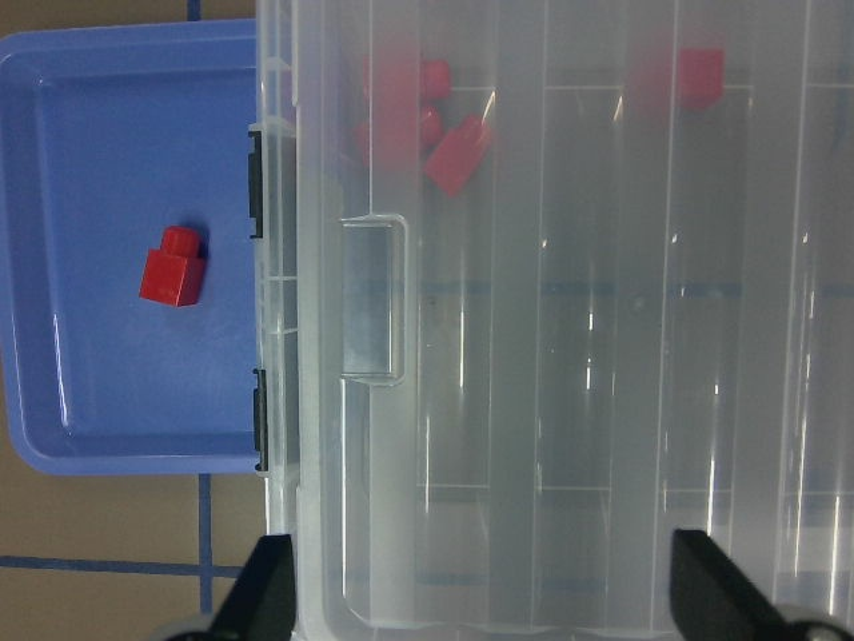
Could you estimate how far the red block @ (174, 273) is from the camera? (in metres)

0.456

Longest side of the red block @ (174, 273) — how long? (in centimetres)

5.8

